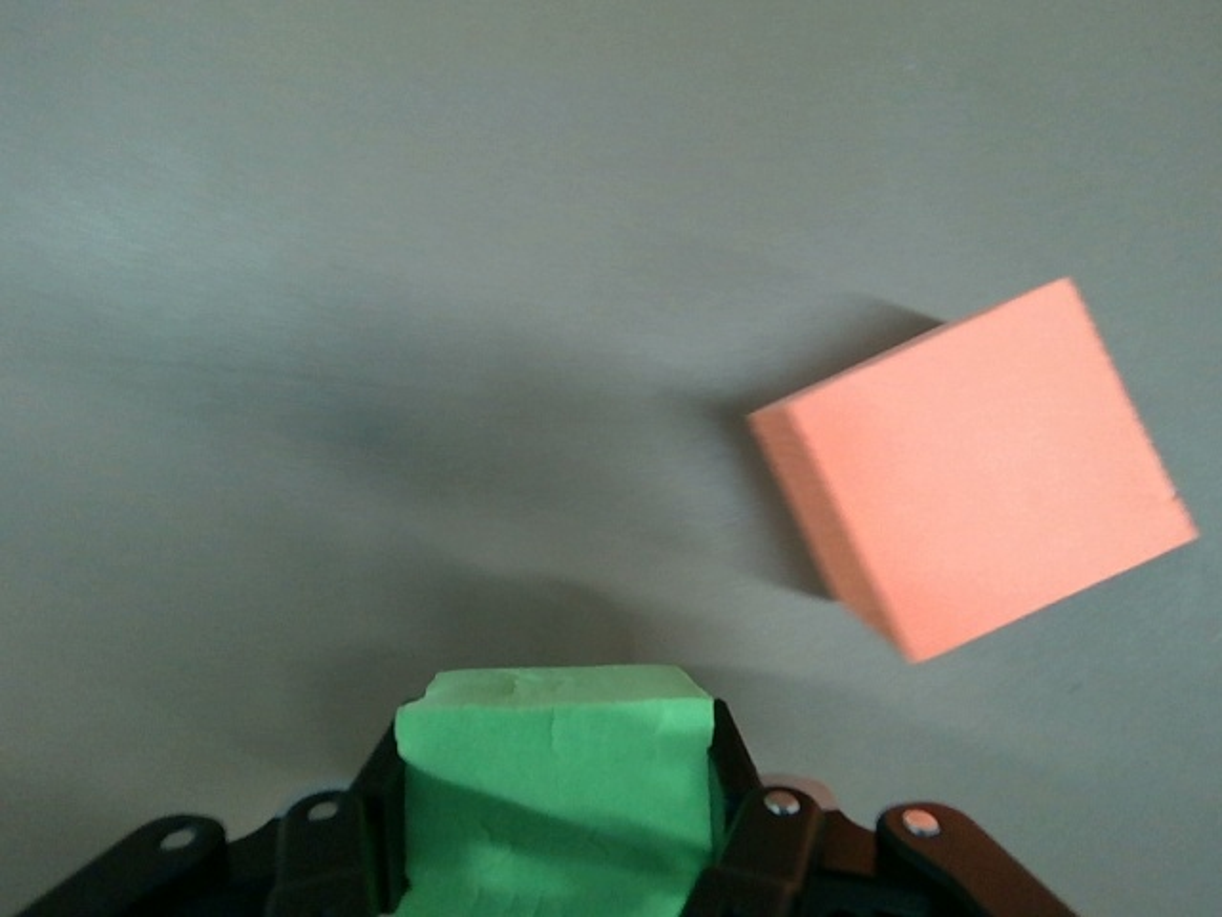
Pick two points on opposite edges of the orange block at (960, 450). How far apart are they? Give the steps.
True size ≈ 5.9 cm
Edge pixels: (911, 342), (1034, 610)
Size in pixels = √((1034 − 911)² + (610 − 342)²) = 295 px
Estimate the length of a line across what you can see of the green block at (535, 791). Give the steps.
True size ≈ 5.3 cm
Edge pixels: (407, 791), (709, 791)
Size in pixels = 709 − 407 = 302 px
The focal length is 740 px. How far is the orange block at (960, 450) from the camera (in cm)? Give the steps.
Distance = focal length × true size ÷ size in pixels = 740 × 5.9 ÷ 295 = 14.8 cm
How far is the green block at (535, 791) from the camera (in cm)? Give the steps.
Distance = focal length × true size ÷ size in pixels = 740 × 5.3 ÷ 302 = 13.0 cm
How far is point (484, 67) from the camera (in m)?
0.21
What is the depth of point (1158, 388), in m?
0.20
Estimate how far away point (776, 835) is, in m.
0.10
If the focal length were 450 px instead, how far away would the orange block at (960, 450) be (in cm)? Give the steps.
Distance = focal length × true size ÷ size in pixels = 450 × 5.9 ÷ 295 = 9.0 cm
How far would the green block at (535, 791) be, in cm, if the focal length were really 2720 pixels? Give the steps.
Distance = focal length × true size ÷ size in pixels = 2720 × 5.3 ÷ 302 = 47.7 cm
